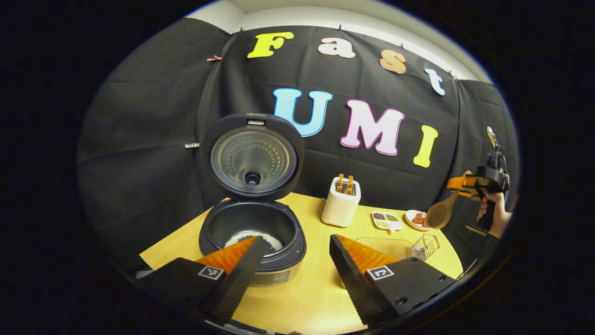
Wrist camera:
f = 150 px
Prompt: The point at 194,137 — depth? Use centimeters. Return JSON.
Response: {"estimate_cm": 78.1}

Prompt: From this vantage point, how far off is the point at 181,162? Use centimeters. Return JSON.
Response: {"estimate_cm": 71.0}

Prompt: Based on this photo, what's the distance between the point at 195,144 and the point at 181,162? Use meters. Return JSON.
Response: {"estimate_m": 0.169}

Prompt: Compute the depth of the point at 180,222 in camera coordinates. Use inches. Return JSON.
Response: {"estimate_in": 28.1}

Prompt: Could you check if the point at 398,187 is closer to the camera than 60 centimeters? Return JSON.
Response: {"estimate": false}

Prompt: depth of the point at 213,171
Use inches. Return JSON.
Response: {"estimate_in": 13.0}

